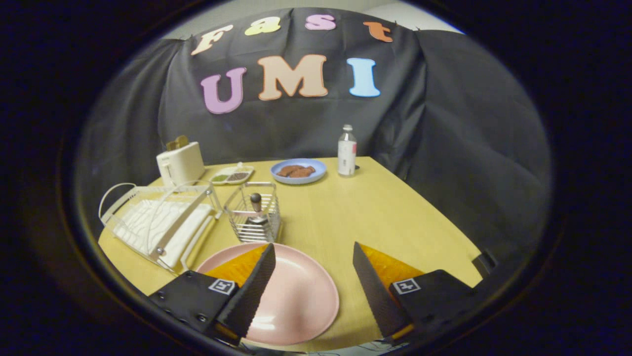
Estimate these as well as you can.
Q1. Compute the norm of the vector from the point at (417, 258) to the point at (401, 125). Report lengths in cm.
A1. About 84 cm.

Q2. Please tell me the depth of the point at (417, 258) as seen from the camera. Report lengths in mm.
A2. About 242 mm.

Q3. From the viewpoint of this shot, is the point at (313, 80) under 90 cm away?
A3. Yes.

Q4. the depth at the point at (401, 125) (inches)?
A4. About 32 in.

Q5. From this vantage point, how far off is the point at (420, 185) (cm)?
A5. About 87 cm.

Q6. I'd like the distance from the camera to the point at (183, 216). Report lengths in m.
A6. About 0.22 m.

